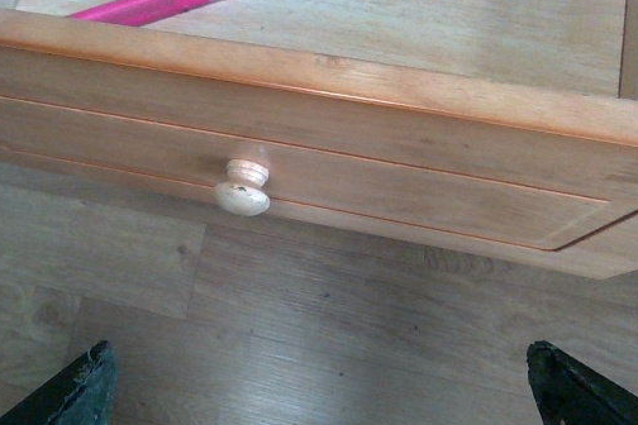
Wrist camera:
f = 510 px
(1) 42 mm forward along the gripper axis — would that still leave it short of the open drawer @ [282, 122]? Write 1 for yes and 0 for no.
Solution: 1
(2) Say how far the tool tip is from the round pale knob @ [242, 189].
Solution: 11.3 cm from the fingertips.
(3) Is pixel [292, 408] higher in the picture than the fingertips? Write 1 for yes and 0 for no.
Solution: 0.
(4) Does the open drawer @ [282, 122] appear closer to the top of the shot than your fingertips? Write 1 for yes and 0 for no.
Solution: 1.
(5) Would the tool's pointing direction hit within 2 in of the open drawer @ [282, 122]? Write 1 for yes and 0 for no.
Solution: 1
